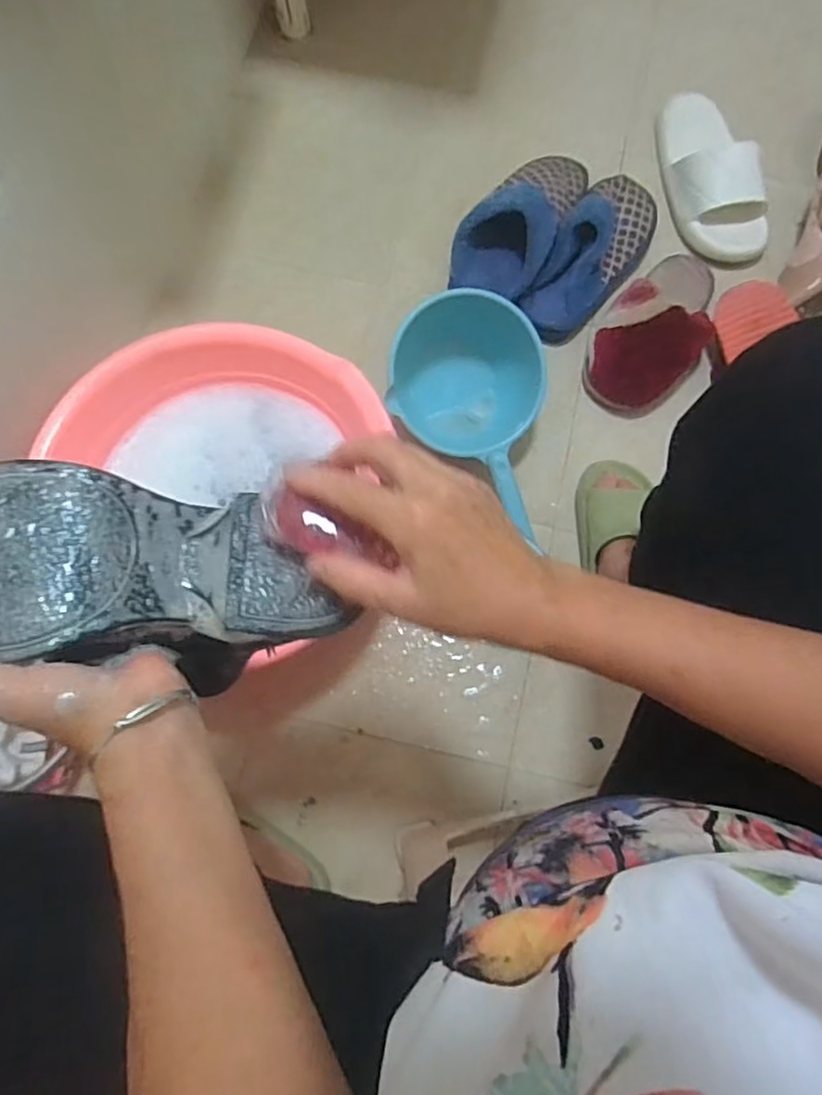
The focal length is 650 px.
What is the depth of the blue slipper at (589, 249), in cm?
89.3
